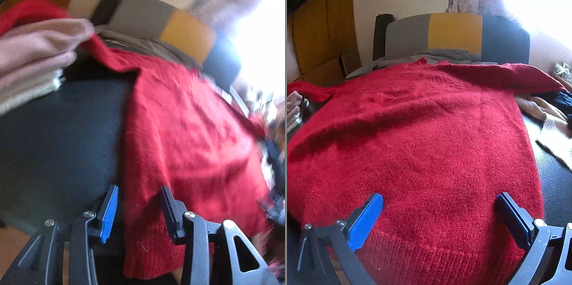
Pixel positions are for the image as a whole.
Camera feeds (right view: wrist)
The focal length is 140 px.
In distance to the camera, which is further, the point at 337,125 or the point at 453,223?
the point at 337,125

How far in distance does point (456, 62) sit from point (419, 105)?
28.66 inches

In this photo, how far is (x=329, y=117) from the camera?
8.61 inches

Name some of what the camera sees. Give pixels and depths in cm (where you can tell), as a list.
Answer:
- black leather seat [571,181]
- red sweater [418,135]: 15.2 cm
- backrest [453,32]
- beige knit [558,133]

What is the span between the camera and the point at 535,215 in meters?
0.076

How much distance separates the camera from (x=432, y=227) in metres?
0.086

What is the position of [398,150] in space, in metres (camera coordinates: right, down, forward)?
(-0.032, 0.008, 0.140)

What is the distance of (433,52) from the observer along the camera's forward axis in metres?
0.770

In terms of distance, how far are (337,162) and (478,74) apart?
1.003 feet

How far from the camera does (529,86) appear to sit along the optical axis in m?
0.227

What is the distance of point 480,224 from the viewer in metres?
0.084

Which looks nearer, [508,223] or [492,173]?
[508,223]

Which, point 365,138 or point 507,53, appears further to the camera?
point 507,53

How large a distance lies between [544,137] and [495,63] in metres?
0.738

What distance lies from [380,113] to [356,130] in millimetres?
40

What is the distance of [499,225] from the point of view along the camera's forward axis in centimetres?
8.0

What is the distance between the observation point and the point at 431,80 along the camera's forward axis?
26.5 centimetres

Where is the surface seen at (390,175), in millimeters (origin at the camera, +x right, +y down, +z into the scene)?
(-36, 30, 120)
